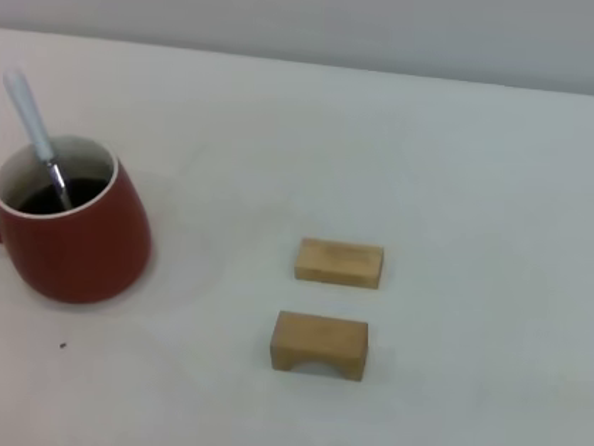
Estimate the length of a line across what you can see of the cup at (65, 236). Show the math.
Physical size ≈ 10.9 cm
Edges: (21, 149), (97, 300)
Apparent size = √((97 − 21)² + (300 − 149)²) = 169 px
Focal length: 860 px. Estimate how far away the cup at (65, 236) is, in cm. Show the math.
Depth = focal length × physical size ÷ apparent size = 860 × 10.9 ÷ 169 = 55.5 cm
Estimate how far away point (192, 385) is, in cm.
55.9
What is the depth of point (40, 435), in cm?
53.0
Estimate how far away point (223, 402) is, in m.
0.55
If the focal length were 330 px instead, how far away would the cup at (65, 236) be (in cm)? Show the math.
Depth = focal length × physical size ÷ apparent size = 330 × 10.9 ÷ 169 = 21.3 cm
